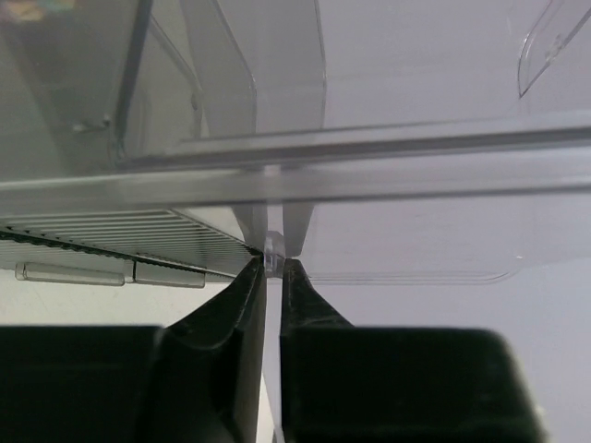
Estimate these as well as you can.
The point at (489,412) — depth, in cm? 3.0 cm
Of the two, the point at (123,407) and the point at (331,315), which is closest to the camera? The point at (123,407)
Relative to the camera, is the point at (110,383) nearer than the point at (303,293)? Yep
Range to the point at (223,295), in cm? 10.1 cm
